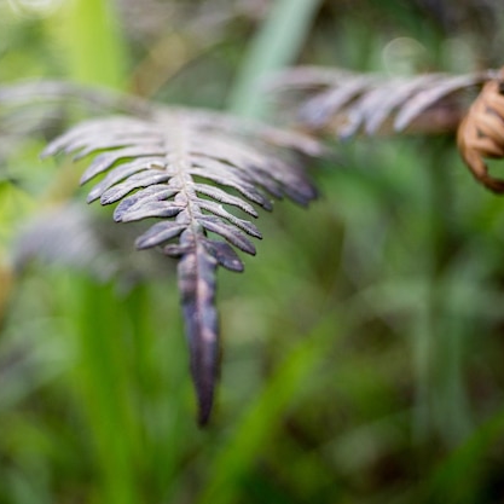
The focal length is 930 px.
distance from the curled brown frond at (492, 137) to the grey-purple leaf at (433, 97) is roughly 17 mm
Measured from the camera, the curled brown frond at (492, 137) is 212 mm away.
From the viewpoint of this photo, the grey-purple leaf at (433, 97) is 217 mm away.
